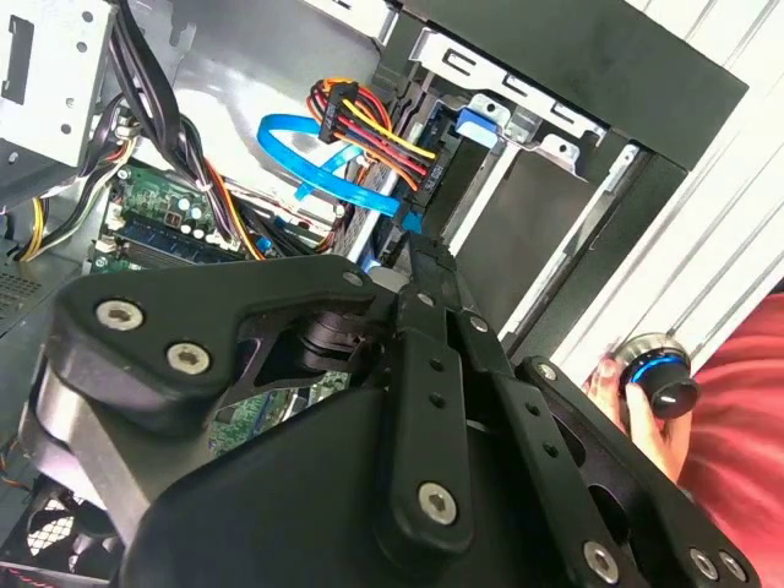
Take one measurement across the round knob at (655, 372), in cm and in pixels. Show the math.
True size: about 7.5 cm
Edges: (644, 336), (670, 418)
Apparent size = sqrt((670 - 644)^2 + (418 - 336)^2) = 86 px
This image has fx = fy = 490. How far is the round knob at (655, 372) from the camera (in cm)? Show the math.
Depth = focal length * true size / apparent size = 490 * 7.5 / 86 = 42.7 cm
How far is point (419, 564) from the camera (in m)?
0.058
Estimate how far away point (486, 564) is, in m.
0.065
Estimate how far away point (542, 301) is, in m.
0.221
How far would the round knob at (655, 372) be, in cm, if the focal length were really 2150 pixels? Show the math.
Depth = focal length * true size / apparent size = 2150 * 7.5 / 86 = 187.5 cm
